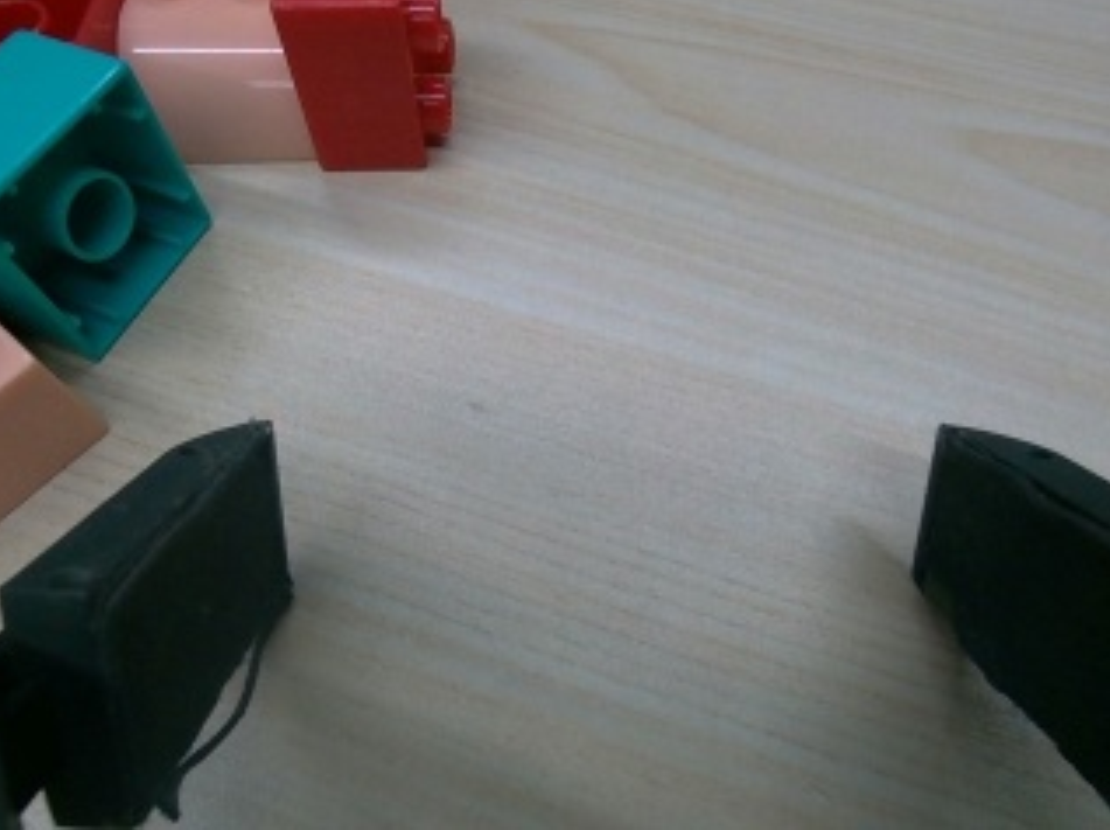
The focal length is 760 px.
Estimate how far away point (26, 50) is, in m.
0.10
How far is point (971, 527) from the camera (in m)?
0.08
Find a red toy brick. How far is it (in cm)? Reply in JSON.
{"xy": [369, 36], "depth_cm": 11.3}
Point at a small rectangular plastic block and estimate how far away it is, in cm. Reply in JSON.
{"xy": [26, 176], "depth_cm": 9.9}
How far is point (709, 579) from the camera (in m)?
0.10
